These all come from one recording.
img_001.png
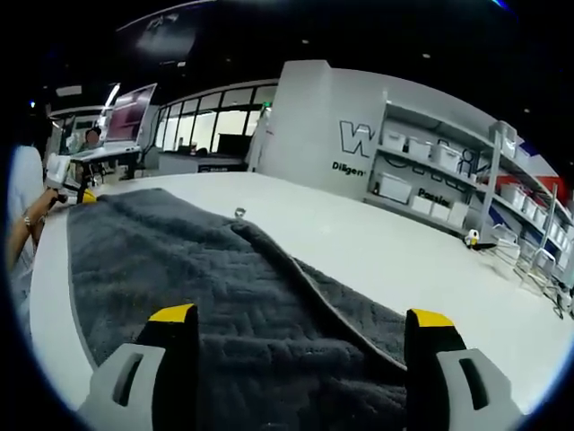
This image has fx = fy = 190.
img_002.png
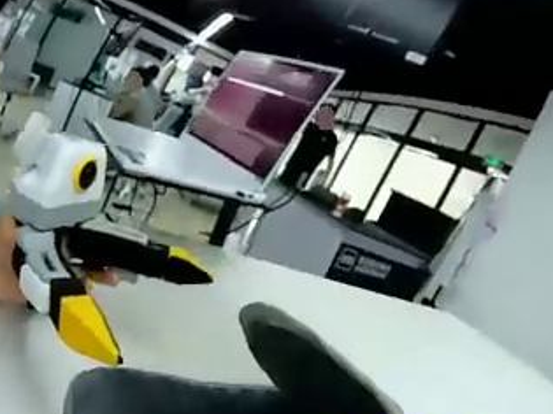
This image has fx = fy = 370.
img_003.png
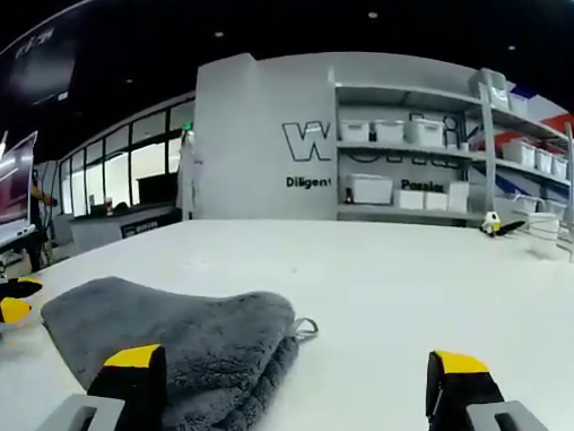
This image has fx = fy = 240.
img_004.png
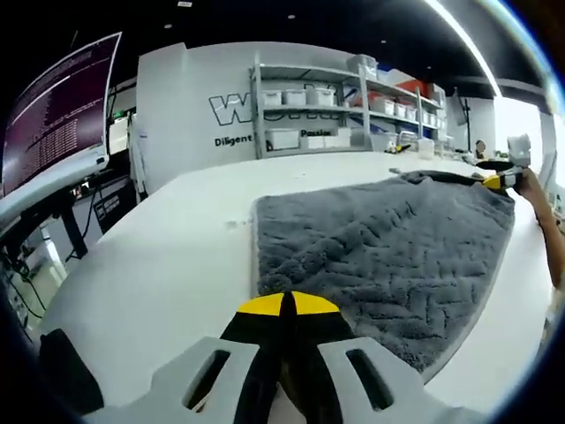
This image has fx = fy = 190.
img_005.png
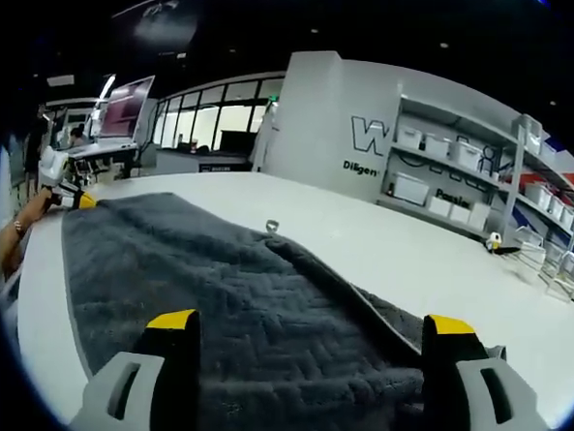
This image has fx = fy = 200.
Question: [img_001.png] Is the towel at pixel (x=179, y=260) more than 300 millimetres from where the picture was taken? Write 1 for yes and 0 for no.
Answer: 0

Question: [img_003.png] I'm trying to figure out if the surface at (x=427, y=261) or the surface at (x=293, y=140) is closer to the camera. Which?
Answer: the surface at (x=427, y=261)

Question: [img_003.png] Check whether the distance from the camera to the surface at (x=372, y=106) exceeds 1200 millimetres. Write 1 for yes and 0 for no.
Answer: 1

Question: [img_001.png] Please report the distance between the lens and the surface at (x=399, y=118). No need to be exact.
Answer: around 2010 millimetres

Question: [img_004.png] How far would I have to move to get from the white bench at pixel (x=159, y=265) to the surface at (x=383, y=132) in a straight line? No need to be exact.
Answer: around 3804 millimetres

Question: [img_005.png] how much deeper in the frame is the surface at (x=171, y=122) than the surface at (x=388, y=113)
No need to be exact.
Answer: around 3108 millimetres

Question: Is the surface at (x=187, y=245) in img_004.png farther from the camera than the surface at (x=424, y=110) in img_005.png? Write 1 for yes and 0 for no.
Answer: 0

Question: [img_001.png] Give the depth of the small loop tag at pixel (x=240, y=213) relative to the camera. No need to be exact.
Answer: around 377 millimetres

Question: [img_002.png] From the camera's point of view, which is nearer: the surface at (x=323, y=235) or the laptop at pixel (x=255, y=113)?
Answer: the laptop at pixel (x=255, y=113)

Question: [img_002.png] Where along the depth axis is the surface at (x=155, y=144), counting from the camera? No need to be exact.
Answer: around 644 millimetres

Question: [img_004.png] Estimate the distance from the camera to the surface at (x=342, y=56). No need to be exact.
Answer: around 2401 millimetres

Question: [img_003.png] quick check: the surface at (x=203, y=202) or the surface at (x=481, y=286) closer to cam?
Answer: the surface at (x=481, y=286)

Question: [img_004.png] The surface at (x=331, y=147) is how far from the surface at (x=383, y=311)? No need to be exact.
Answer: around 2566 millimetres

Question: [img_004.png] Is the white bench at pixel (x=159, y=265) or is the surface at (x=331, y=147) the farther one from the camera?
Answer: the surface at (x=331, y=147)

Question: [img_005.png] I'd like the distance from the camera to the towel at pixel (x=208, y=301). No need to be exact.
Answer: around 174 millimetres

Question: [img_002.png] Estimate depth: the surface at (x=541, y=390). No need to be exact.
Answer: around 610 millimetres

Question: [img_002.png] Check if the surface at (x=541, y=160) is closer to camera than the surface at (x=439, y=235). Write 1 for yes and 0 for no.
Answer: 1

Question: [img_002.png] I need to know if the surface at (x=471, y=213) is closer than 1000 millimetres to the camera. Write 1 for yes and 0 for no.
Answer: 0

